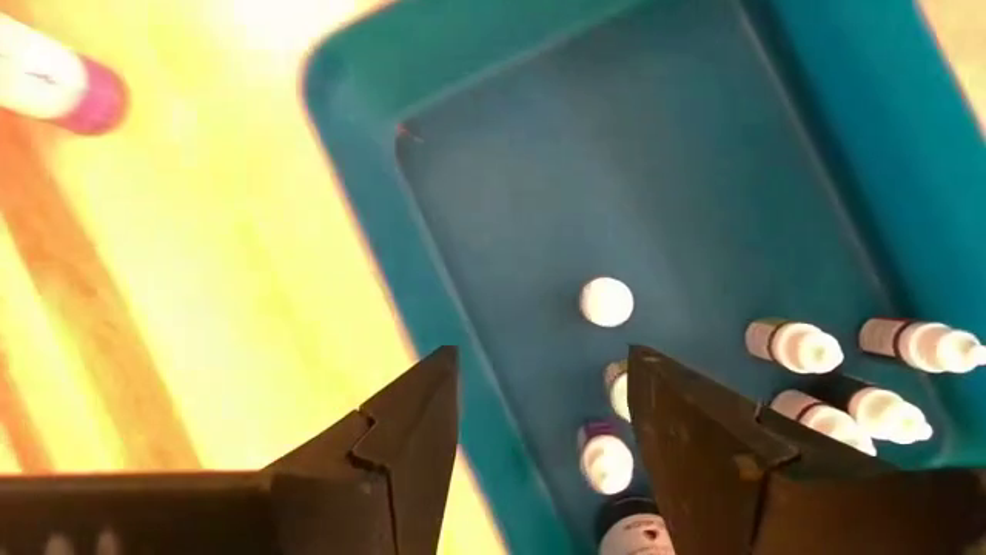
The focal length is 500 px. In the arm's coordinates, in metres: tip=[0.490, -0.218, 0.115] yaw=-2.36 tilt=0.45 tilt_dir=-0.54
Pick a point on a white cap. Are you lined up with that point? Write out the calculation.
White cap: pixel (607, 298)
Going straight down, the gripper lands at: (553, 340)
Offset right in the picture ≈ 0.020 m
Offset up in the picture ≈ 0.017 m
Picture right, in the arm's axes = (cos(yaw), sin(yaw)) = (cos(-2.36), sin(-2.36)) = (-0.710, -0.704)
Picture up, in the arm's axes = (-sin(yaw), cos(yaw)) = (0.704, -0.710)
Move = offset right × picture right + offset up × picture up = 0.020 × (-0.710, -0.704) + 0.017 × (0.704, -0.710) = (-0.002, -0.026) m
Target = tip + move = (0.490, -0.218) + (-0.002, -0.026) = (0.488, -0.244) m
Distance to move = √((-0.002)² + (-0.026)²) = 0.026 m
Lined up (within 0.02 m)? 0.026 ≥ 0.02, so no
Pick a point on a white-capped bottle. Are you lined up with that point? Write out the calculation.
White-capped bottle: pixel (935, 347)
Going straight down, the gripper lands at: (553, 340)
Offset right in the picture ≈ 0.132 m
Offset up in the picture ≈ 0.001 m
Picture right, in the arm's axes = (cos(yaw), sin(yaw)) = (cos(-2.36), sin(-2.36)) = (-0.710, -0.704)
Picture up, in the arm's axes = (-sin(yaw), cos(yaw)) = (0.704, -0.710)
Move = offset right × picture right + offset up × picture up = 0.132 × (-0.710, -0.704) + 0.001 × (0.704, -0.710) = (-0.093, -0.094) m
Target = tip + move = (0.490, -0.218) + (-0.093, -0.094) = (0.397, -0.312) m
Distance to move = √((-0.093)² + (-0.094)²) = 0.132 m
Lined up (within 0.02 m)? 0.132 ≥ 0.02, so no
